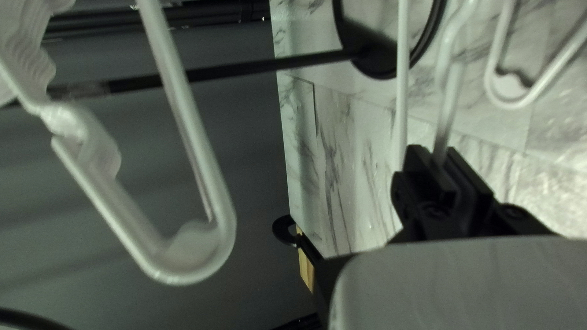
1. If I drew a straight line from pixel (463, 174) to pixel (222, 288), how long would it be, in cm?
Approx. 82cm
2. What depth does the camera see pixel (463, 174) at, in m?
Approx. 0.13m
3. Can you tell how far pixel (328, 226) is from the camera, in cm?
Approx. 54cm
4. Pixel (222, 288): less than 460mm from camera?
No
